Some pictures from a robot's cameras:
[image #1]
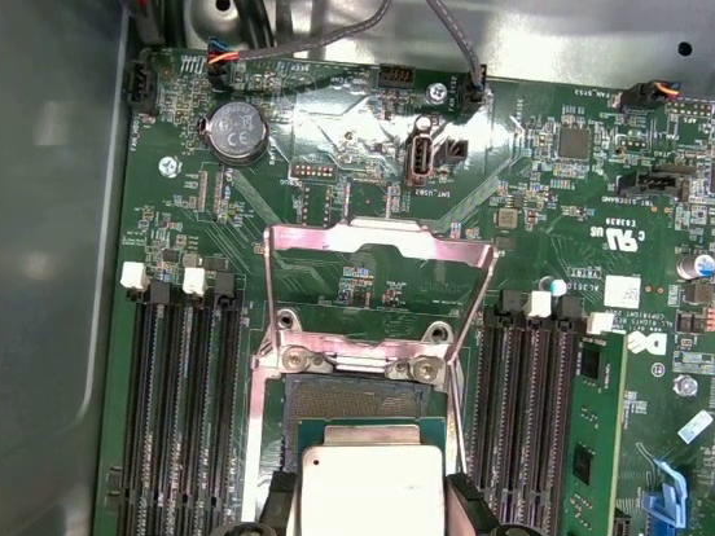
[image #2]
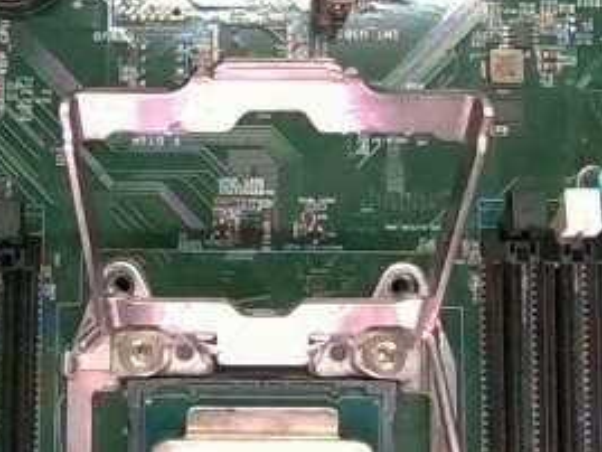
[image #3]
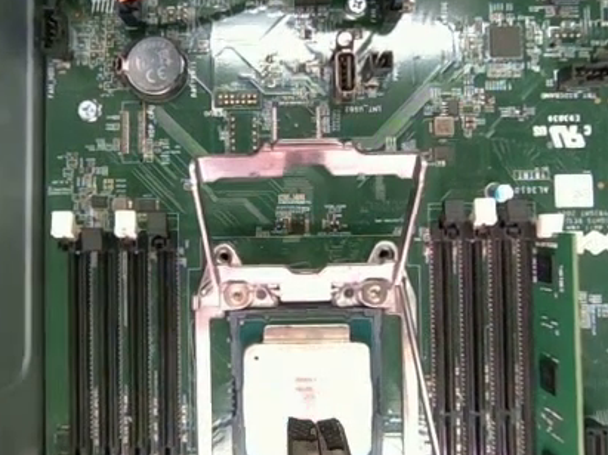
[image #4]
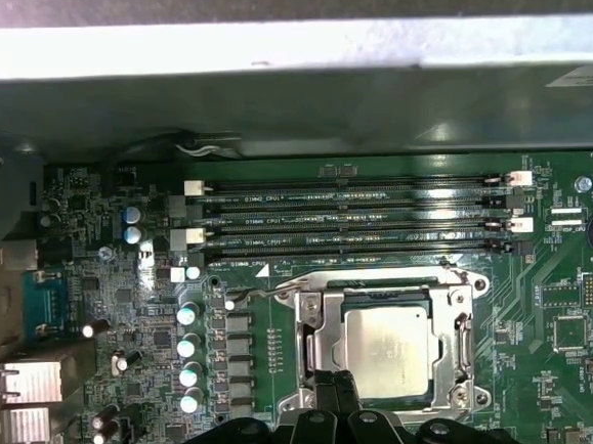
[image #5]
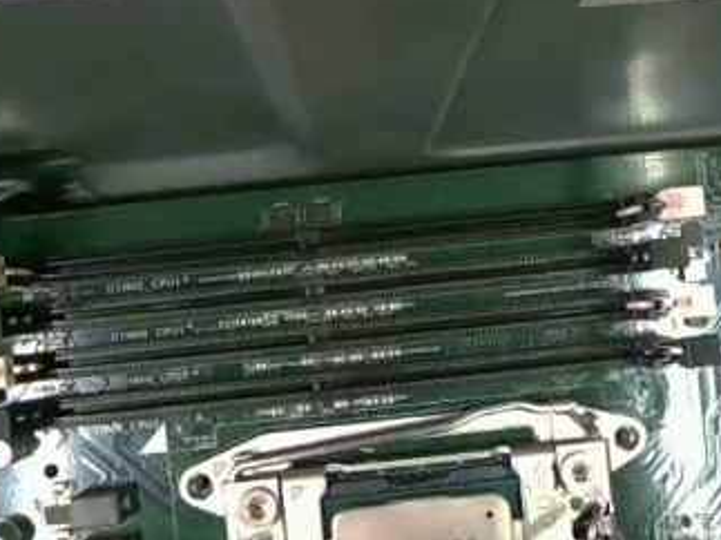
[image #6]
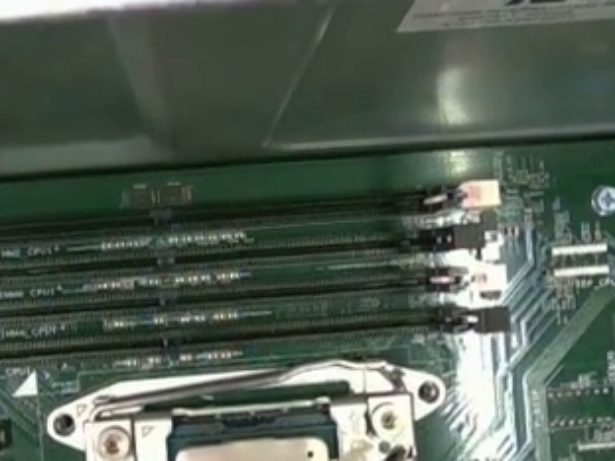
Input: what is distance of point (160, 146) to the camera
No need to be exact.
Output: 18 cm
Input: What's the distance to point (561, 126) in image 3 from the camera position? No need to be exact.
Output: 21 cm
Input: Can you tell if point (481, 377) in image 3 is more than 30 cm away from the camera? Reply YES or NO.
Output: NO
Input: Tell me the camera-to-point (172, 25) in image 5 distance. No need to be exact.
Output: 10 cm
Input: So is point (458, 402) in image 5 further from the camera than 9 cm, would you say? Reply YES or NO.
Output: YES
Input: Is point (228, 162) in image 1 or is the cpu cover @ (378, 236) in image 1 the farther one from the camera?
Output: point (228, 162) in image 1
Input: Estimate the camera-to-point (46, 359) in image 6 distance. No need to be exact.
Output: 19 cm
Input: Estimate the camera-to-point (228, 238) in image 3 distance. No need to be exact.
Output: 20 cm
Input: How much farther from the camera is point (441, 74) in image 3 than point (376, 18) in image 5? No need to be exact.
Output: 10 cm
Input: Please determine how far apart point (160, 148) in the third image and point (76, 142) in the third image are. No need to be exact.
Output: 3 cm
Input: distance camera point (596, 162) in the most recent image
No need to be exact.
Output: 22 cm
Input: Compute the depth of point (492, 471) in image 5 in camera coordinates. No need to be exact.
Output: 19 cm
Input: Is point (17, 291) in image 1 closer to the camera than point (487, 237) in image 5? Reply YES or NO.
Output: YES
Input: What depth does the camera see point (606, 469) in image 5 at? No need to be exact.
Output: 19 cm
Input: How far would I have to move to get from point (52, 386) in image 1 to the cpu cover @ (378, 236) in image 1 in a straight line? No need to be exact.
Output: 11 cm
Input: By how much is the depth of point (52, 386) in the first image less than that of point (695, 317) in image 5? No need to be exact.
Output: 4 cm
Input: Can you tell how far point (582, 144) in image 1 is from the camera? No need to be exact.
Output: 19 cm
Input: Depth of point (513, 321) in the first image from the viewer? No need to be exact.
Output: 18 cm
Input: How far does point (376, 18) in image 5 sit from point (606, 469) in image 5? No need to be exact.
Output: 12 cm
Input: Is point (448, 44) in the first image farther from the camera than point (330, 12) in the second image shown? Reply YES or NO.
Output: YES
